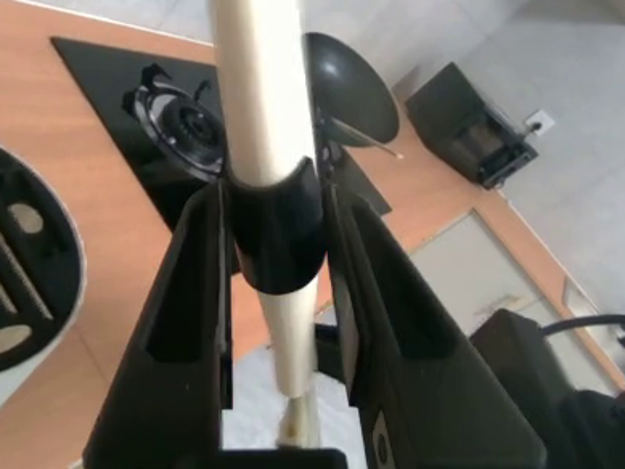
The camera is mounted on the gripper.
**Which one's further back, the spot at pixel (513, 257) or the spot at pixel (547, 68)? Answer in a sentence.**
The farther one is the spot at pixel (547, 68).

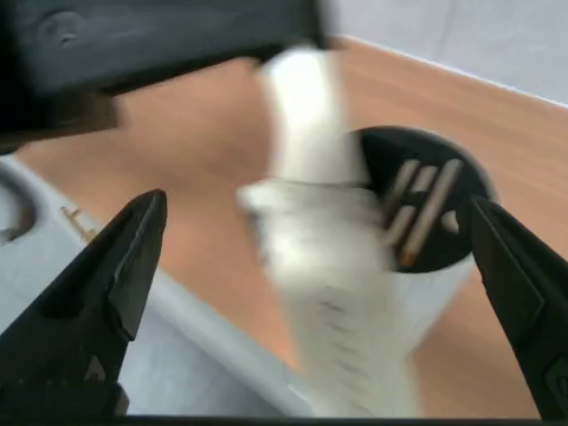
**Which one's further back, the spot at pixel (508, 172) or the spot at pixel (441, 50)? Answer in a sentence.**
The farther one is the spot at pixel (441, 50).

